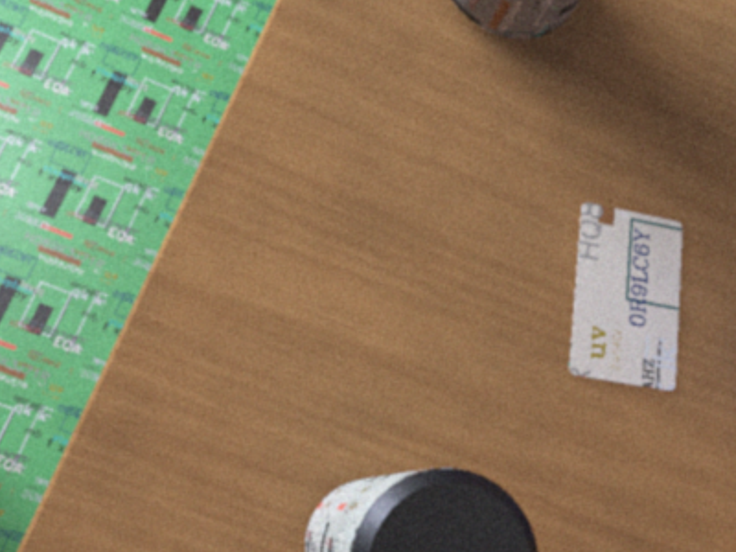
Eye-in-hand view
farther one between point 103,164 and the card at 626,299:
point 103,164
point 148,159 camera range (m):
1.334
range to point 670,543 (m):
0.364
